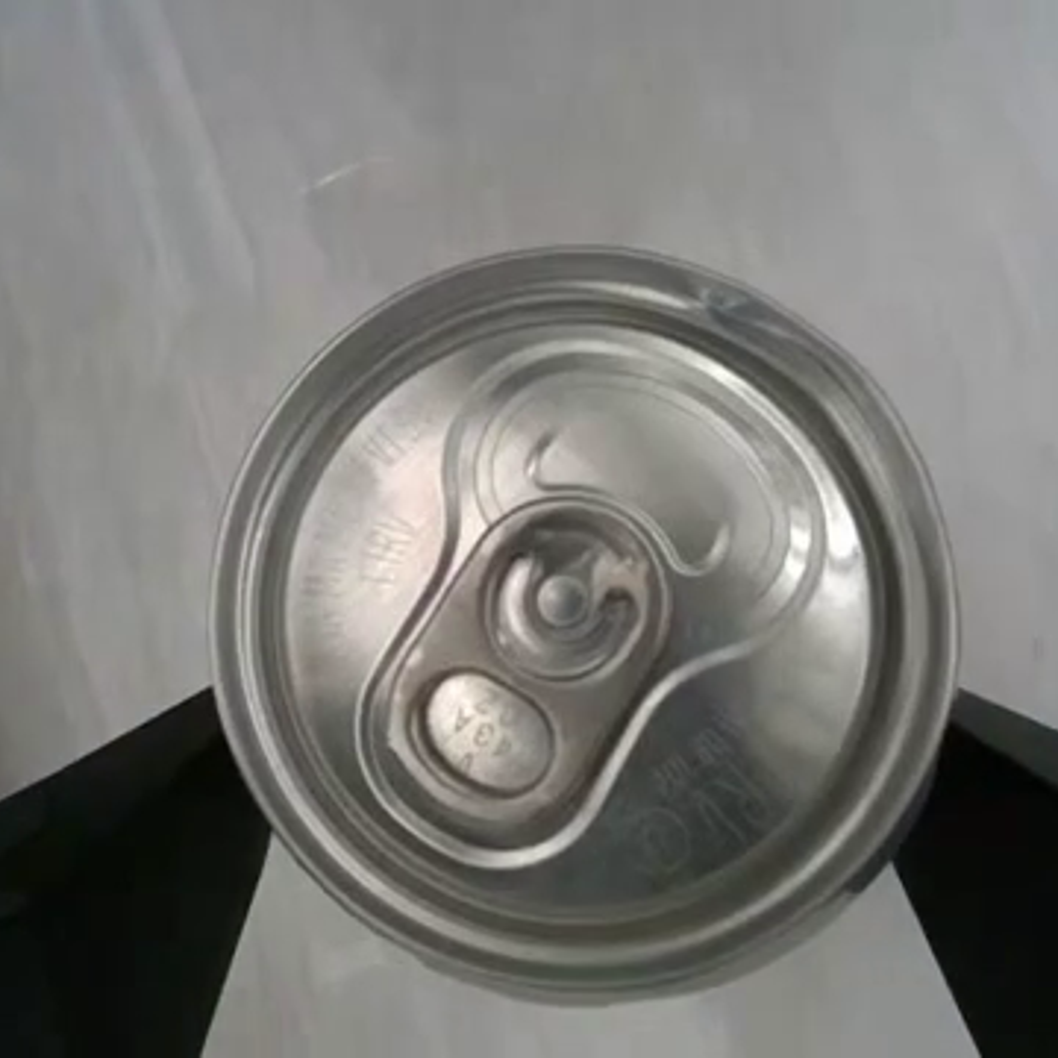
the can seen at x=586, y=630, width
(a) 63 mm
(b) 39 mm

(a)

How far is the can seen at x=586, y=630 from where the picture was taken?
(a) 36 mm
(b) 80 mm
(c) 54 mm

(b)

